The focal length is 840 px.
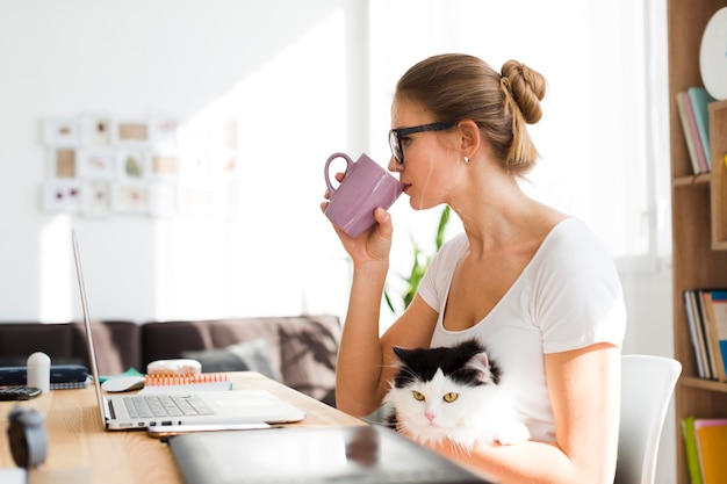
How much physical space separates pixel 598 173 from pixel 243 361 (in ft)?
5.44

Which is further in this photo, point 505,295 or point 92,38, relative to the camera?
point 92,38

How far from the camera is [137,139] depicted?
394 cm

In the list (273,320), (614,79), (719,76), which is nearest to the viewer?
(719,76)

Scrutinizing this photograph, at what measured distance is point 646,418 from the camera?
1.35 m

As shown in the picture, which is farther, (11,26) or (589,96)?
(11,26)

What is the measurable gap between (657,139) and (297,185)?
1951 mm

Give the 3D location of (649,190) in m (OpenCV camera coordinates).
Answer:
(0.91, -0.16, 2.67)

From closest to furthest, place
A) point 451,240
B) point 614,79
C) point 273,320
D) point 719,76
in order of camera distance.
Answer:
point 451,240 < point 719,76 < point 614,79 < point 273,320

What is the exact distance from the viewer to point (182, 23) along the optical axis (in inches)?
158

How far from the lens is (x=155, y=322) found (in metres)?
3.70

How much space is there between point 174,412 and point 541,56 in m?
2.30

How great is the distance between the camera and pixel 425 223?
13.4 ft

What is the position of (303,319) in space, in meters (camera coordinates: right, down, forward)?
(-0.27, 0.35, 3.79)

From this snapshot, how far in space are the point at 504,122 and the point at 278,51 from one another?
2.78m

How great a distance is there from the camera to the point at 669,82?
8.14ft

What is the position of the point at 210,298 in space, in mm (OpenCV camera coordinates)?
(-733, 273, 4012)

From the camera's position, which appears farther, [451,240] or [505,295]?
[451,240]

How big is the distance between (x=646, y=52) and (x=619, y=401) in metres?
1.71

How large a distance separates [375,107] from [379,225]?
2.61m

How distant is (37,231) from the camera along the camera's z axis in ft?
12.4

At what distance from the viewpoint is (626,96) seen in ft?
8.95

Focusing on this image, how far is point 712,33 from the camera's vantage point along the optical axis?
2.37 meters
